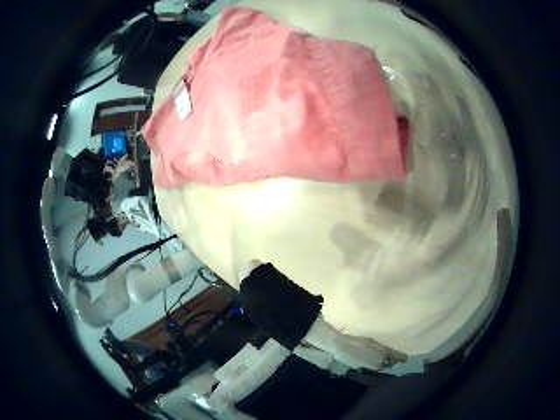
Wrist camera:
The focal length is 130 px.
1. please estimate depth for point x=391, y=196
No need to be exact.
9 cm
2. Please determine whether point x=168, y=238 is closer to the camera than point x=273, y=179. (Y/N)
N
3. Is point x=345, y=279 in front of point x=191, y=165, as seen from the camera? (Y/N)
Y
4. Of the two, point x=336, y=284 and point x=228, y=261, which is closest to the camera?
Point x=336, y=284
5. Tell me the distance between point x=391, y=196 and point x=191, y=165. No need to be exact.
25 cm
